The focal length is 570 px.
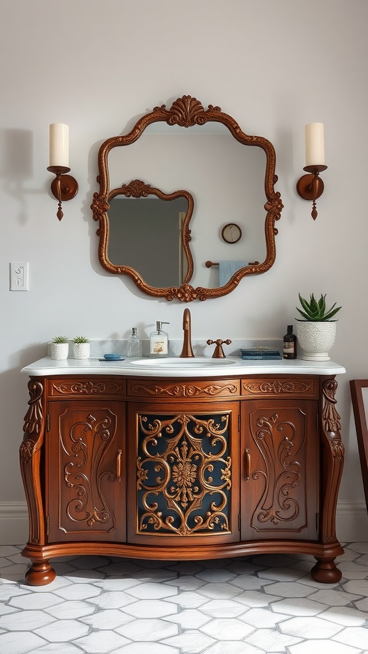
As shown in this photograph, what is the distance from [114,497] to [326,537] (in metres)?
0.80

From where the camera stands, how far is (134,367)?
6.89 feet

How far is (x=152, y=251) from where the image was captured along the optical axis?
2521 mm

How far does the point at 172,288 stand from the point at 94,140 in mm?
750

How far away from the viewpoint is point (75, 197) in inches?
100

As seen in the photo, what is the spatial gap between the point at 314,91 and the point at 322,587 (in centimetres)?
207

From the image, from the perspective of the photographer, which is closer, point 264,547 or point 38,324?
point 264,547

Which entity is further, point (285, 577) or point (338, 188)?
point (338, 188)

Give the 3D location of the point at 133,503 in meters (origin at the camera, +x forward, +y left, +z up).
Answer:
(2.10, 0.18, -0.65)

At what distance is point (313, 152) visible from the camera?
7.93 ft

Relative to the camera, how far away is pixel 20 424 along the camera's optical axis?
259 centimetres

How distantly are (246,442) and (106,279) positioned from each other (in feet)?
3.17

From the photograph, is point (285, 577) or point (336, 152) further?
point (336, 152)

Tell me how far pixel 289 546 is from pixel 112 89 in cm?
205

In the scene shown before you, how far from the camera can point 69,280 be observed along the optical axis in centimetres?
256

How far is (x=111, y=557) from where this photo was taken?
2.38m

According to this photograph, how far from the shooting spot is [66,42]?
2543 mm

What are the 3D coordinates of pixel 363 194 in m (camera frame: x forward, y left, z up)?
(2.58, -0.81, 0.60)

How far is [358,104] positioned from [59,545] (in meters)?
2.25

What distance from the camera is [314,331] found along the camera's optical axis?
90.6 inches

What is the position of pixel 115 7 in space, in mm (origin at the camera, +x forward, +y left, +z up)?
(2549, 303, 1421)
